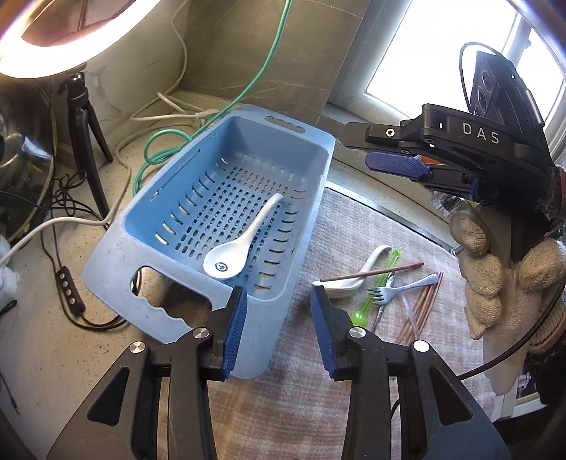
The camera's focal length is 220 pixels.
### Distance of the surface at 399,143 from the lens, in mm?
About 103 mm from the camera.

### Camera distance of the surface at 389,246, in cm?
Maybe 31.6 cm.

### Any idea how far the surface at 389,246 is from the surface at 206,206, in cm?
The distance is about 28.6 cm.

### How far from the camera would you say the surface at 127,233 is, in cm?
I'd say 16.1 cm.

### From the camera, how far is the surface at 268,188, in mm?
It's about 339 mm away.

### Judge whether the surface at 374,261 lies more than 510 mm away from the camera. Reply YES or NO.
NO

